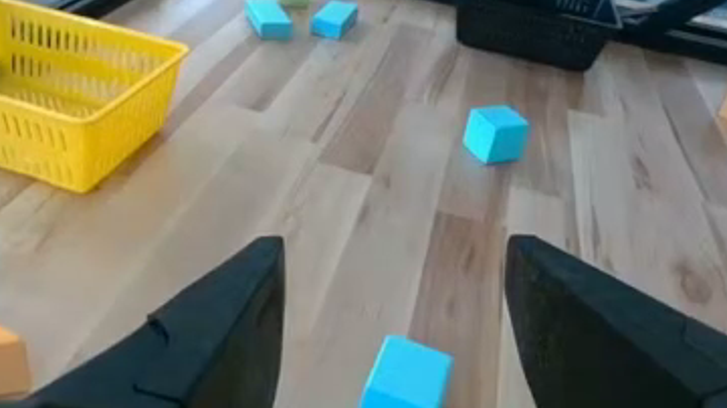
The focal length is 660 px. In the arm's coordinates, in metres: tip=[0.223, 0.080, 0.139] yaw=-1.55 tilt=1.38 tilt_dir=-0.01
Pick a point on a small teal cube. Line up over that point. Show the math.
Small teal cube: at (495, 136)
Where the gripper would land: below the picture
Offset right in the picture ≈ 0.111 m
Offset up in the picture ≈ 0.311 m
Picture right, in the arm's axes = (cos(yaw), sin(yaw)) = (cos(-1.55), sin(-1.55)) = (0.021, -1.000)
Picture up, in the arm's axes = (-sin(yaw), cos(yaw)) = (1.000, 0.021)
Move = offset right · picture right + offset up · picture up = 0.111 · (0.021, -1.000) + 0.311 · (1.000, 0.021) = (0.313, -0.104) m
New position = tip + move = (0.223, 0.080) + (0.313, -0.104) = (0.536, -0.024) m
Distance to move = √(0.313² + (-0.104)²) = 0.330 m
Already lined up (within 0.02 m)? 0.330 ≥ 0.02, so no
